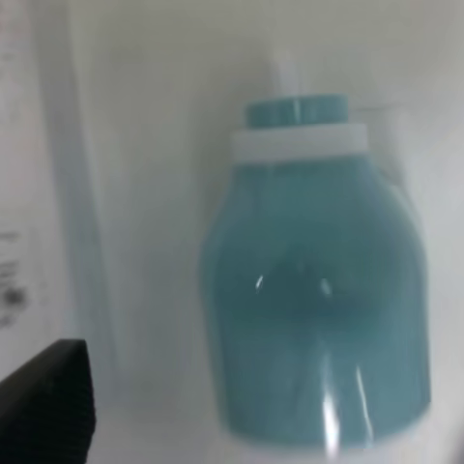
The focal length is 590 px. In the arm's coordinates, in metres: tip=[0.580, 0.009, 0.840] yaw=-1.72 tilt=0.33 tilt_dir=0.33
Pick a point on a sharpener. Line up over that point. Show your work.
Sharpener: pixel (315, 289)
Spot straight below the gripper: (325, 292)
Gap right in the image ≈ -0.003 m
Gap up in the image ≈ 0.002 m
Image right, in the arm's axes = (cos(yaw), sin(yaw)) = (cos(-1.72), sin(-1.72)) = (-0.149, -0.989)
Image up, in the arm's axes = (-sin(yaw), cos(yaw)) = (0.989, -0.149)
Move = gap right * image right + gap up * image up = -0.003 * (-0.149, -0.989) + 0.002 * (0.989, -0.149) = (0.002, 0.003) m
New position = tip + move = (0.580, 0.009) + (0.002, 0.003) = (0.582, 0.012) m
Length of the move = sqrt(0.002^2 + 0.003^2) = 0.004 m
Lined up already (within 0.02 m)? 0.004 < 0.02, so yes
